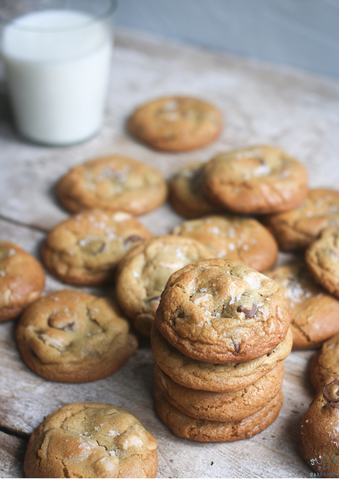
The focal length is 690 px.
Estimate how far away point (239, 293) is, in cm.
39.0
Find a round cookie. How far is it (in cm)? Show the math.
Position in the image: (212, 370)
Edge pixels: (156, 363), (285, 357)
Size in the image = √((285 - 156)² + (363 - 357)²) = 129 px
Physical size ≈ 7.2 cm
Depth = focal length × physical size / size in the image = 690 × 7.2 / 129 = 38.5 cm
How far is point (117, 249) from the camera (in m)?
0.514
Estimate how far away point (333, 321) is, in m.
0.466
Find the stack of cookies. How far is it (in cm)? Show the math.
Position in the image: (220, 350)
Edge pixels: (214, 441), (226, 260)
Size in the image = √((226 - 214)² + (441 - 260)²) = 181 px
Physical size ≈ 10.2 cm
Depth = focal length × physical size / size in the image = 690 × 10.2 / 181 = 38.9 cm
